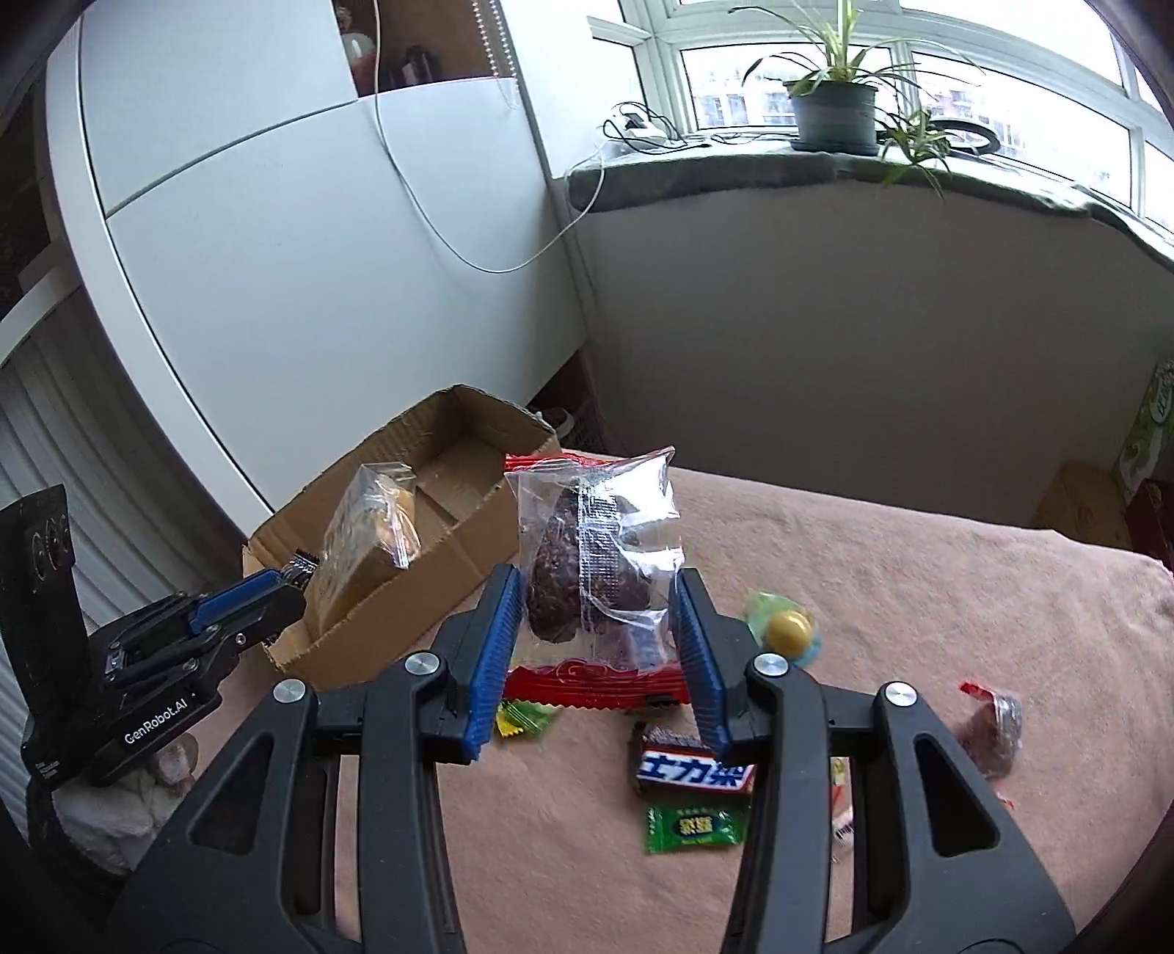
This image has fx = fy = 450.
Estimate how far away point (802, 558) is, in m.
0.262
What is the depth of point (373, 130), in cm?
36.7
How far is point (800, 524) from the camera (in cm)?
28.1
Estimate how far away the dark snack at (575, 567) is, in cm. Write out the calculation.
Physical size ≈ 3.3 cm
Opposite edges: (554, 507), (597, 627)
Size in the image = sqrt((597 - 554)^2 + (627 - 507)^2) = 127 px
Distance = focal length * physical size / size in the image = 450 * 3.3 / 127 = 11.7 cm
